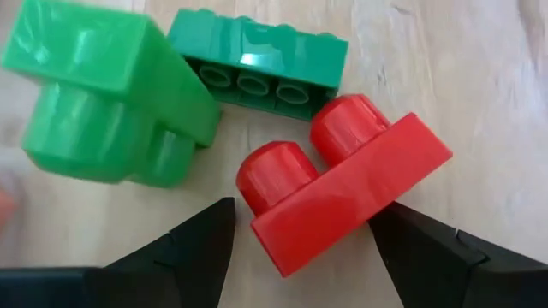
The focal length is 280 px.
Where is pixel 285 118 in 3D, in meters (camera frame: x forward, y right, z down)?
(0.120, 0.004, -0.017)

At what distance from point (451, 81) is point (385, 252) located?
0.083 meters

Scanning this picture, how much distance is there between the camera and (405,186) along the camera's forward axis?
0.078 m

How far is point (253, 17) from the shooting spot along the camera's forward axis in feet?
0.439

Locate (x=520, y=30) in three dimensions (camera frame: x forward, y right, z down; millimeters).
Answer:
(129, 114, -60)

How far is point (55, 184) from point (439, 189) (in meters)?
0.157

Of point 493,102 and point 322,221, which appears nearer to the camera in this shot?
point 322,221

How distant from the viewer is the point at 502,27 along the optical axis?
0.130 metres

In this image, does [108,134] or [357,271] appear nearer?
[108,134]

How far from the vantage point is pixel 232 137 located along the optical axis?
0.387ft

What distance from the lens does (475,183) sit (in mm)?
111

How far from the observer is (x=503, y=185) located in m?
0.110

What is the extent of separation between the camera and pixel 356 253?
0.344ft

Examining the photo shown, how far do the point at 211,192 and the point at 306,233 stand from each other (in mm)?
50

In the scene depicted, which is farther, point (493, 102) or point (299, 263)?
point (493, 102)

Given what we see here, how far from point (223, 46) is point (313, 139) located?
0.044 metres

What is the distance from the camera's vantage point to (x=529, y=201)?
10.8 centimetres
